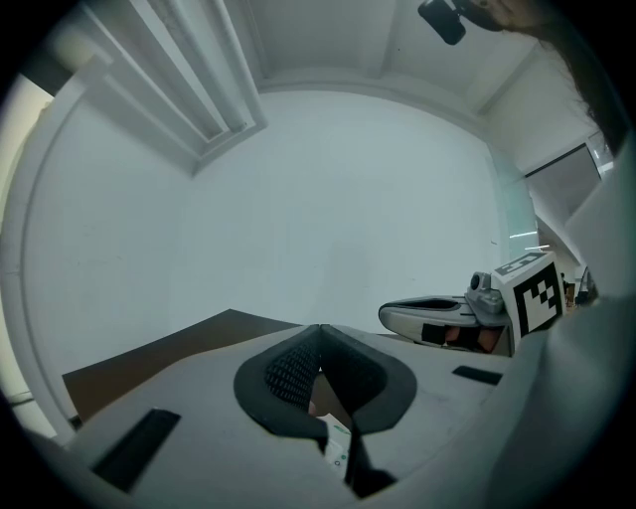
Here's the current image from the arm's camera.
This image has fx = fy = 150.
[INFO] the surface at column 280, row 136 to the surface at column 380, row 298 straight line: 130.6cm.
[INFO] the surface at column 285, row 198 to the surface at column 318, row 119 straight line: 72.8cm.
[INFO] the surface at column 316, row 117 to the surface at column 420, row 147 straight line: 84.8cm.
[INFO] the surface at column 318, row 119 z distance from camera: 93.6cm.
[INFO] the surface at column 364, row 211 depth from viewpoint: 85.9cm.
